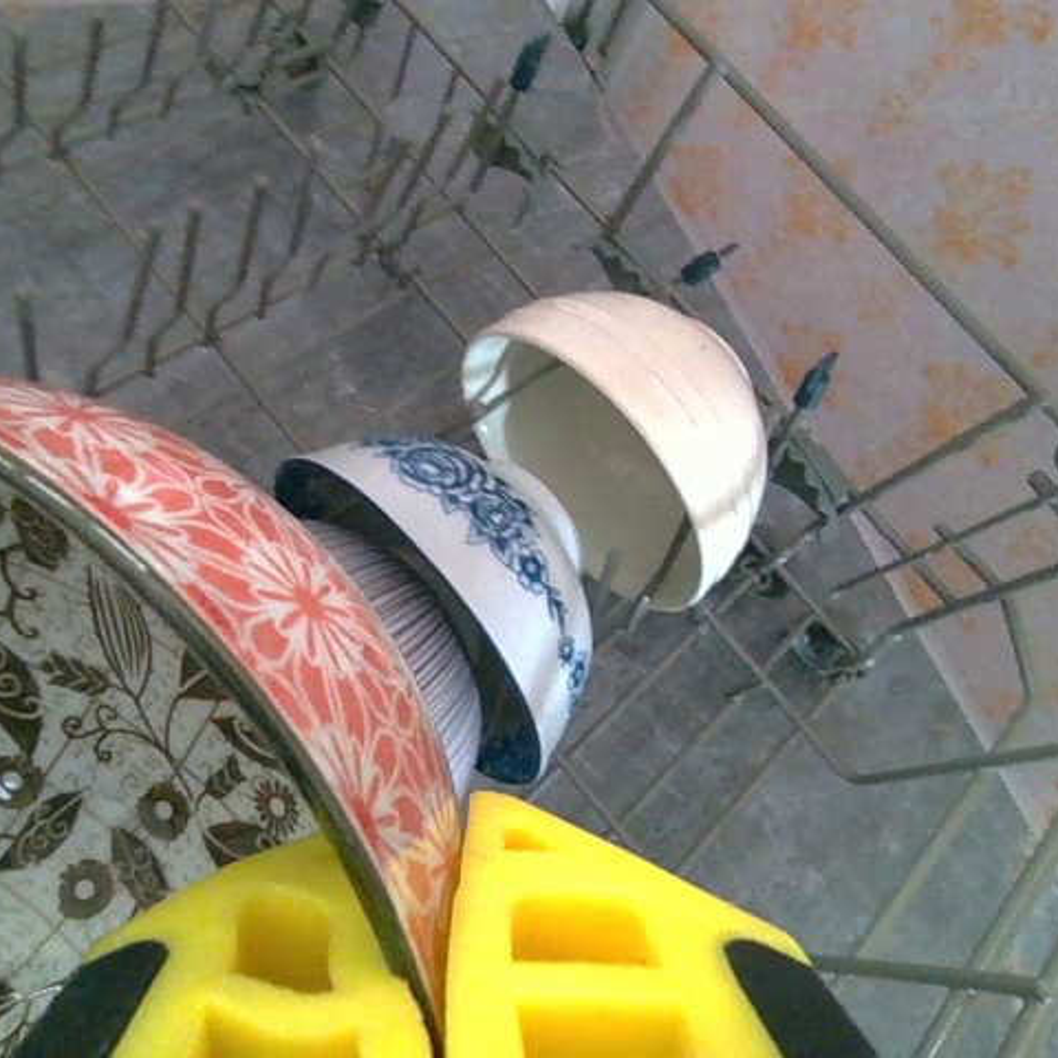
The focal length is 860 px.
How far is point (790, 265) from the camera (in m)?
0.500
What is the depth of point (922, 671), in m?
0.406
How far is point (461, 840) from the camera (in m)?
0.081
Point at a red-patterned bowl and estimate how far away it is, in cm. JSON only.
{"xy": [49, 673], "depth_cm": 12.4}
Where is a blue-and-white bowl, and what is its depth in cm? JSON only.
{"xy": [481, 530], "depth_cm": 21.5}
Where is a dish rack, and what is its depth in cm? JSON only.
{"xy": [402, 170], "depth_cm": 44.2}
